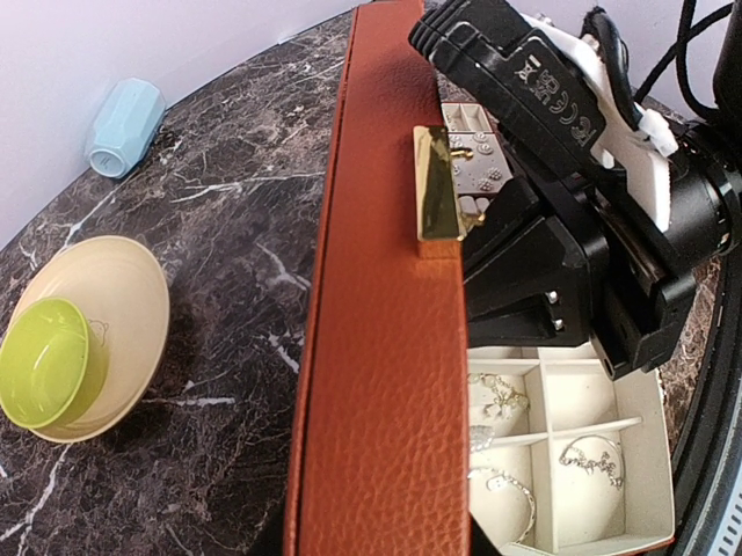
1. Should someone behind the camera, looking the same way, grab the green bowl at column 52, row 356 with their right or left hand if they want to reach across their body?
right
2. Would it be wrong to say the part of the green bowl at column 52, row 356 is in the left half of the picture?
no
